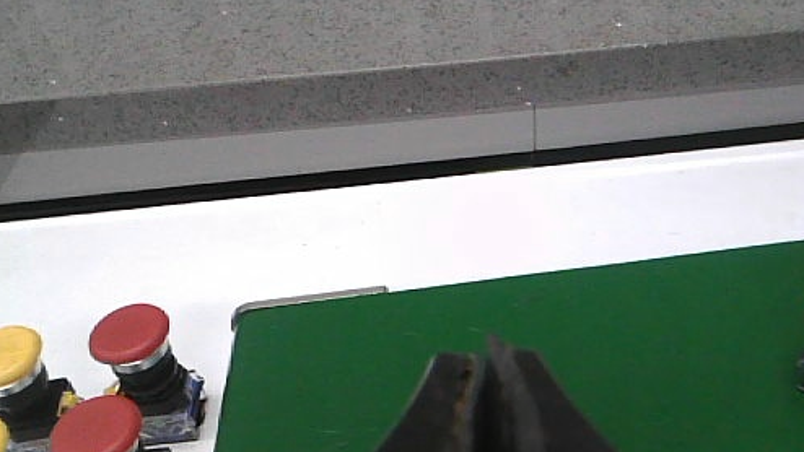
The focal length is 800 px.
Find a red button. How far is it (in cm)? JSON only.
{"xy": [129, 334], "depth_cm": 39.0}
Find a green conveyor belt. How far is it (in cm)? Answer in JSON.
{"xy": [676, 350], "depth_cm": 37.0}
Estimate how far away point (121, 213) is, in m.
0.586
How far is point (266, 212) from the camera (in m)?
0.578
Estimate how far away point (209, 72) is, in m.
0.541
